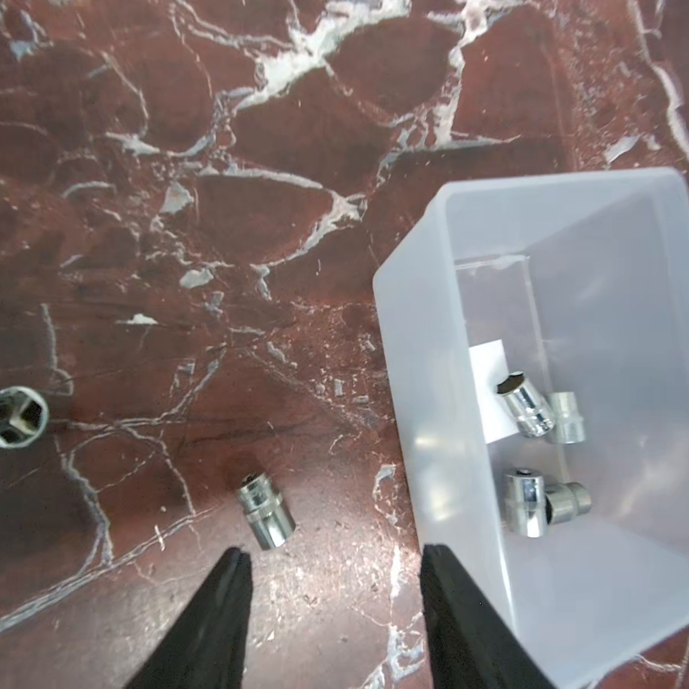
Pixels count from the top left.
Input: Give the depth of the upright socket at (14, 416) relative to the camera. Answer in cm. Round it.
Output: 12cm
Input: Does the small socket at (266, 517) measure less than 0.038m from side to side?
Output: yes
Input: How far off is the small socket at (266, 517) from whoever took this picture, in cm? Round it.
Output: 16cm
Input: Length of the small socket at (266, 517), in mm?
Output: 30mm
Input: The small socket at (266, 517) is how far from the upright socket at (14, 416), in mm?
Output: 94mm
